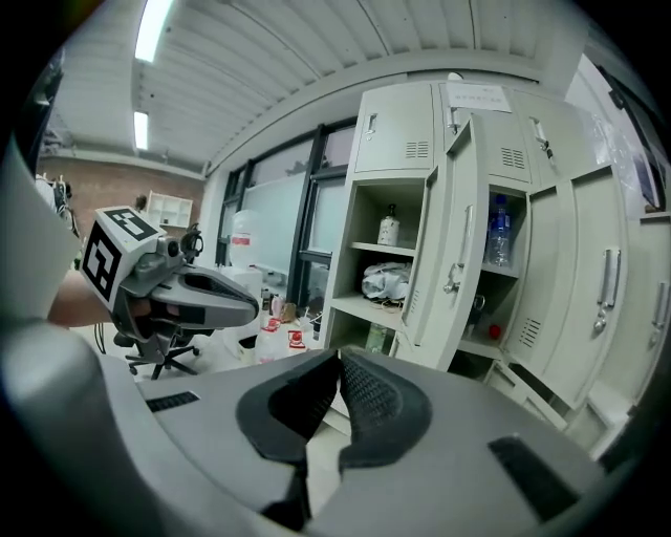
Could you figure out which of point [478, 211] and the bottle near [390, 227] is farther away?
I'd go with the bottle near [390, 227].

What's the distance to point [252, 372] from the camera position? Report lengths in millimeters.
Somewhere near 61mm.

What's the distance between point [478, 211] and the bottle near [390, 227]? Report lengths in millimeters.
It's about 406mm.

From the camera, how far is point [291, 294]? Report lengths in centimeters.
169.5cm from the camera.

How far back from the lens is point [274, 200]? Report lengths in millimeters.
Maybe 2067mm.

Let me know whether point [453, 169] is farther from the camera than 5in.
Yep

